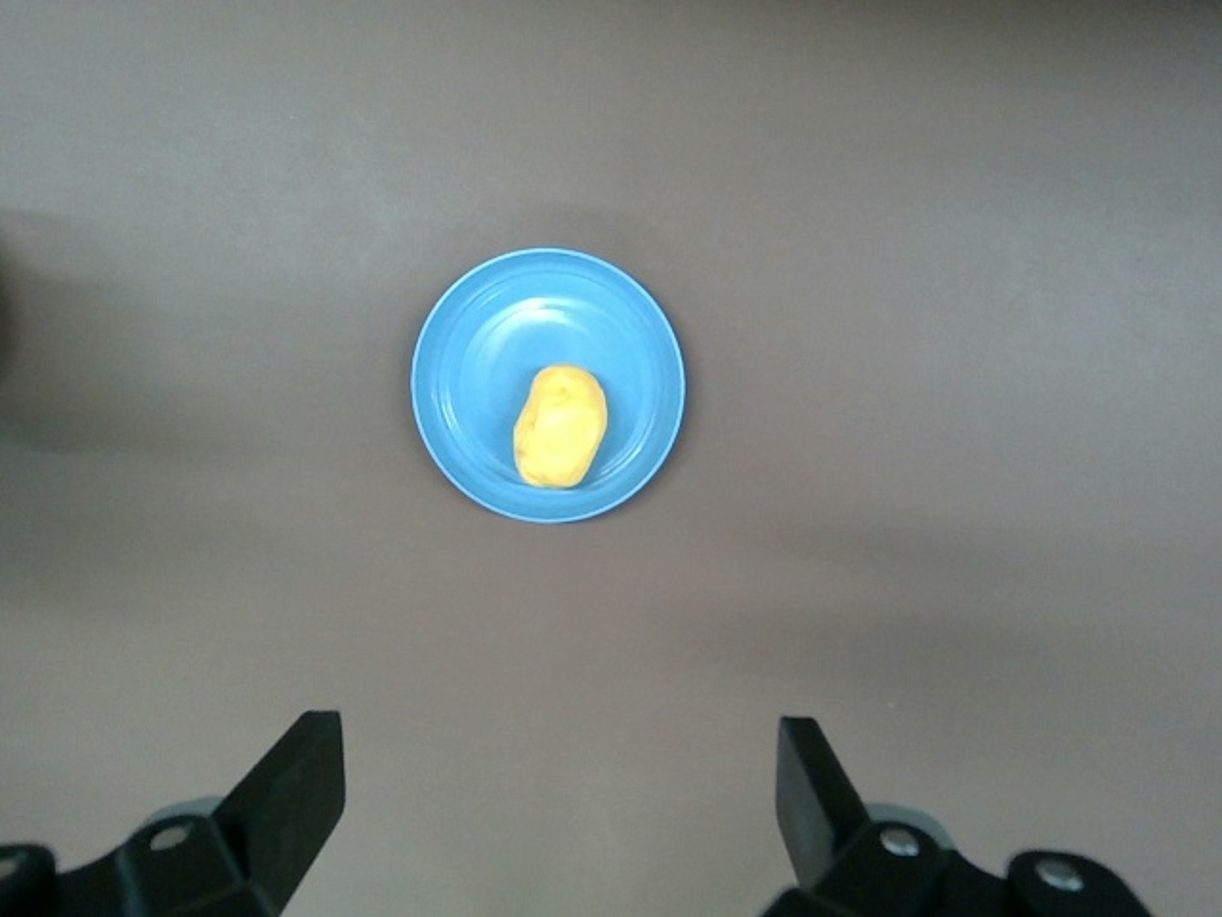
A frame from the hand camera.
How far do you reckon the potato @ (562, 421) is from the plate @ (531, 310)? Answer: 8.9cm
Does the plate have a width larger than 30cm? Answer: No
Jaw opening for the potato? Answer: 5.7cm
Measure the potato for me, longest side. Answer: 8.7cm
